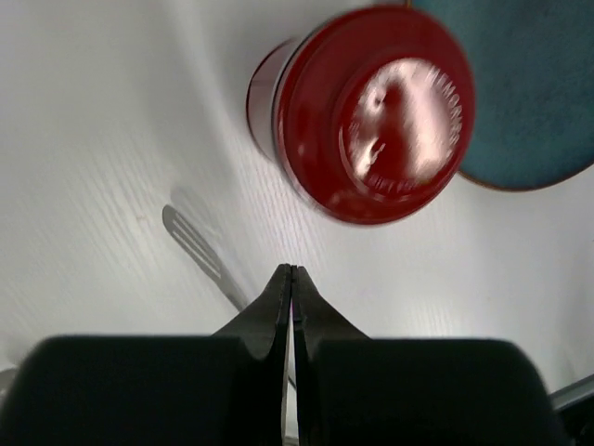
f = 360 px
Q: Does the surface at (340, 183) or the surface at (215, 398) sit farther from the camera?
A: the surface at (340, 183)
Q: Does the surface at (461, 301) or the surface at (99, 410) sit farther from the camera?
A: the surface at (461, 301)
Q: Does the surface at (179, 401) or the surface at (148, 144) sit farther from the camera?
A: the surface at (148, 144)
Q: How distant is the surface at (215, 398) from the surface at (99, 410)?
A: about 1.0 centimeters
